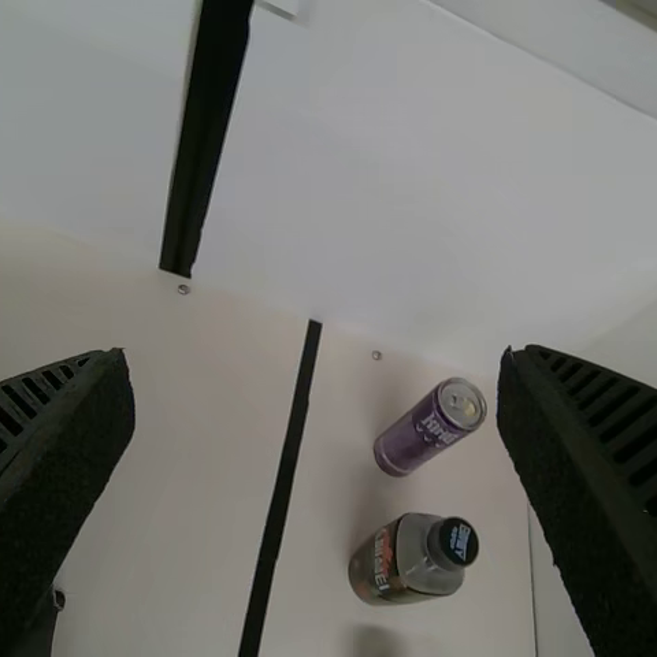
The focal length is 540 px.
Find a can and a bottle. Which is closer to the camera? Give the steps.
Can: pixel (418, 433), depth ≈ 54.6 cm
Bottle: pixel (396, 561), depth ≈ 45.4 cm
Depths: 45.4 < 54.6
Closer to the camera: bottle
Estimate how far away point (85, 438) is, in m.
0.094
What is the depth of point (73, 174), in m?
0.547
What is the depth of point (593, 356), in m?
0.650
